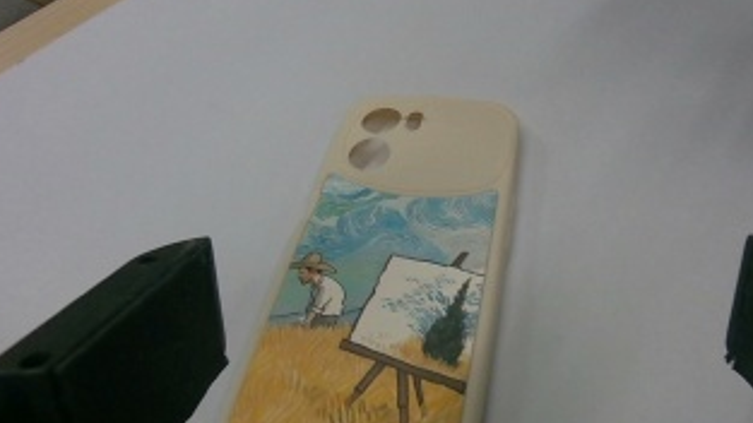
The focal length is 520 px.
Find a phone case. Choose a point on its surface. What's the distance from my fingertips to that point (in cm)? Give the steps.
Where the fingertips would meet: at (476, 251), depth ~ 11.4 cm
Phone case: at (352, 421), depth ~ 16.0 cm
Forward = object depth - fingertip depth = 16.0 - 11.4 = 4.6 cm
Right of the fingertips ~ -3.4 cm
Down from the fingertips ~ 5.6 cm
Total distance = sqrt(forward**2 + right**2 + down**2) = sqrt(4.6**2 + (-3.4)**2 + 5.6**2) = 8.0 cm
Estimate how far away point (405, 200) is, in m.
0.211
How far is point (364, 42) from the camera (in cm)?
29.9
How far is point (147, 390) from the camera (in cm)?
6.9
